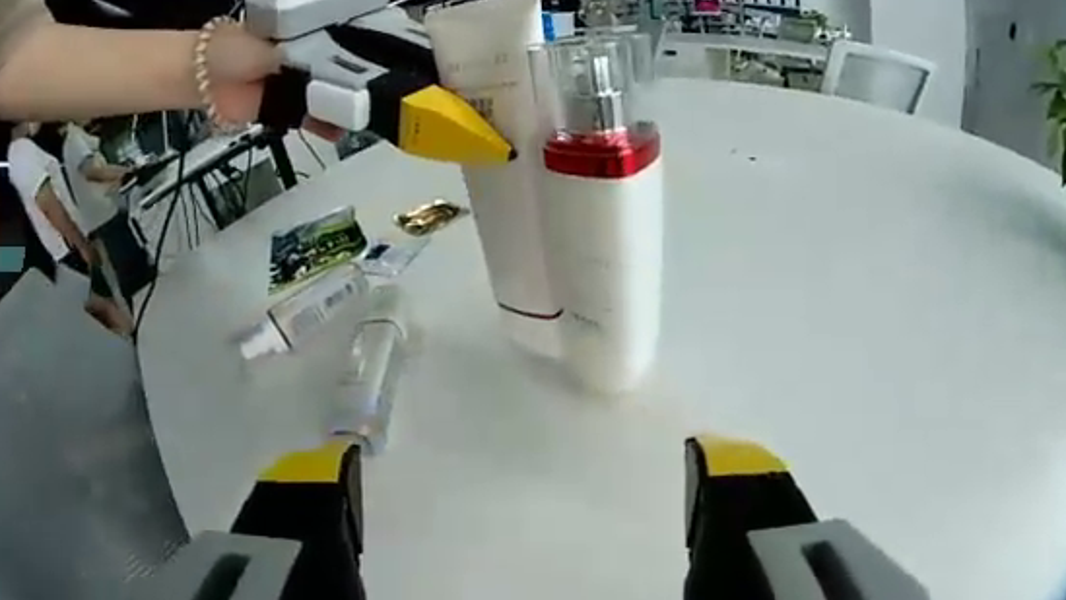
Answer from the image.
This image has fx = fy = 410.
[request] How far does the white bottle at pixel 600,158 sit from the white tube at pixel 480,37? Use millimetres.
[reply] 73 mm
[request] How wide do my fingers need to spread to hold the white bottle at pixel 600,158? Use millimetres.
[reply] 47 mm
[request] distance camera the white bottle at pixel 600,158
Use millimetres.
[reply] 131 mm
